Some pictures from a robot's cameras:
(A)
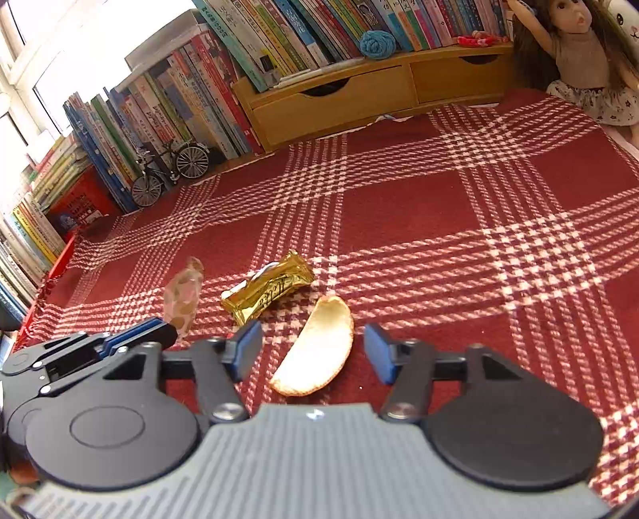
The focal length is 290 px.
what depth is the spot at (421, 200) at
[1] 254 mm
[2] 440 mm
1
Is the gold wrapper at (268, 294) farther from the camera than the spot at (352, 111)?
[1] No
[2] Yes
1
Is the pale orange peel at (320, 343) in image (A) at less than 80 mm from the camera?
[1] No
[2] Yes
1
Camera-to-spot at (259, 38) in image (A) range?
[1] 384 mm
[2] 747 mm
1
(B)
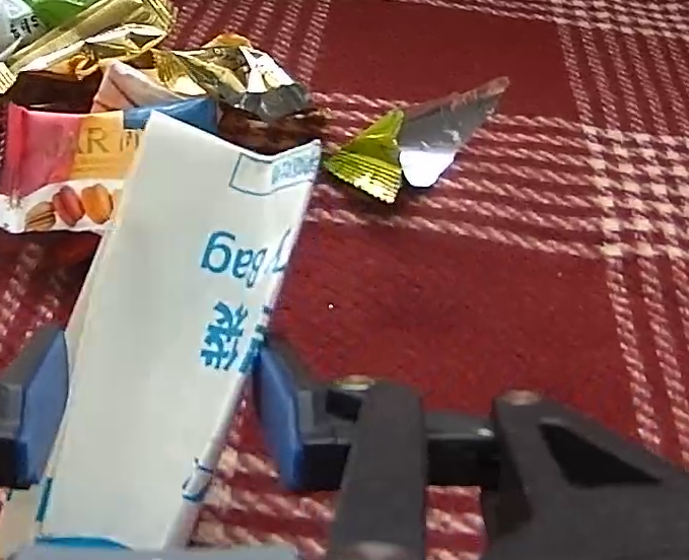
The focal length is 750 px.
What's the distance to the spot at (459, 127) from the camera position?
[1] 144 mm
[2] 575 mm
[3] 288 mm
3
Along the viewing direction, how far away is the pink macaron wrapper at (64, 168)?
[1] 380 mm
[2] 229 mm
2
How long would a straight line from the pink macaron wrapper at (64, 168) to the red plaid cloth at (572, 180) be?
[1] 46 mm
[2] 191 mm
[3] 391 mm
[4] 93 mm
2
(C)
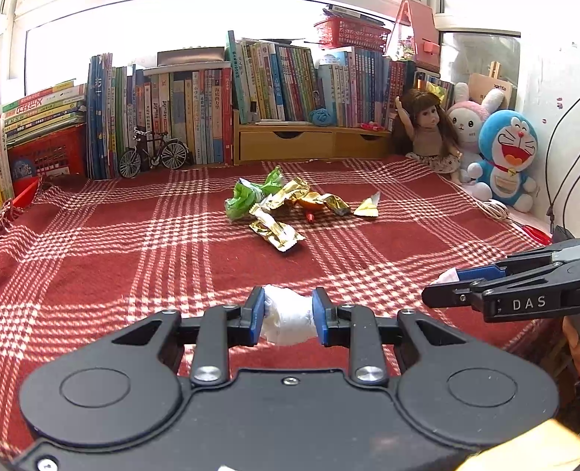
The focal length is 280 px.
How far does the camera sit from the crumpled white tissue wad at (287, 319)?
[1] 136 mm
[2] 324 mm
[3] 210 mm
1
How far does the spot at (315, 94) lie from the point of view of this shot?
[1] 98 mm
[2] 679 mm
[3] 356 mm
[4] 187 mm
2
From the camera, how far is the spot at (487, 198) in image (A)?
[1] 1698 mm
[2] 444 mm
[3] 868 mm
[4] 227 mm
4
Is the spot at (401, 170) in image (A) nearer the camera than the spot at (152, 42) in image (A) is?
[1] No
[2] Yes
2
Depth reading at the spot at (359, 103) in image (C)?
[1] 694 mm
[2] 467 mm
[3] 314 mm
1
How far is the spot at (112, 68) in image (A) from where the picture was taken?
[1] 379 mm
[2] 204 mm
1
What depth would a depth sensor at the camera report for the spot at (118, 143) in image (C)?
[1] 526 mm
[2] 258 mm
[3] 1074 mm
1
